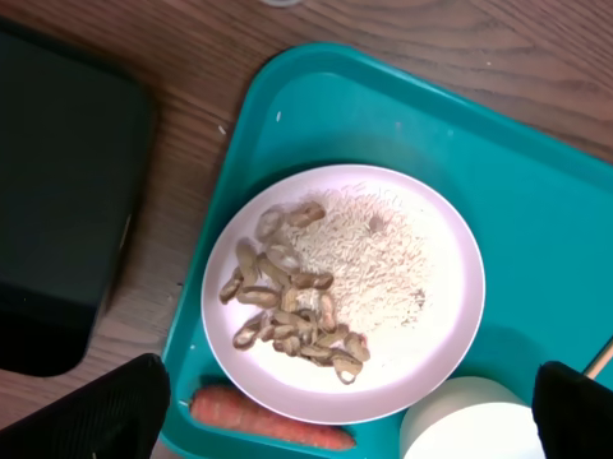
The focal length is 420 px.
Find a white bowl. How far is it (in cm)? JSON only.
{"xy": [298, 389], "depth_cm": 29.7}
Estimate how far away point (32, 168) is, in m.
0.245
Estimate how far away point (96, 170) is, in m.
0.249
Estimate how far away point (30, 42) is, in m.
0.227
